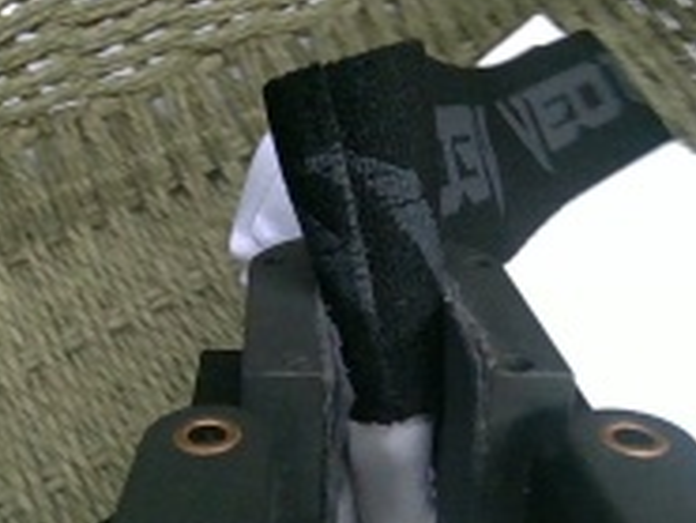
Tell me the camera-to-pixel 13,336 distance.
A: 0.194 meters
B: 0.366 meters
A
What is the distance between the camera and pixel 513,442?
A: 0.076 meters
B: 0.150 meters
A
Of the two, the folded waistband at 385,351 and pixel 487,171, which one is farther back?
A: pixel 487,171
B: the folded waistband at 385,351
A
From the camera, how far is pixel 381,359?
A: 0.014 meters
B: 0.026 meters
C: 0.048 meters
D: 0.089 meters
D
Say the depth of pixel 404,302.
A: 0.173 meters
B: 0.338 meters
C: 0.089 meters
C
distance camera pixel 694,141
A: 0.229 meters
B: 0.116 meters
A
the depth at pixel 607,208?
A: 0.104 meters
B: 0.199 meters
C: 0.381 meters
B
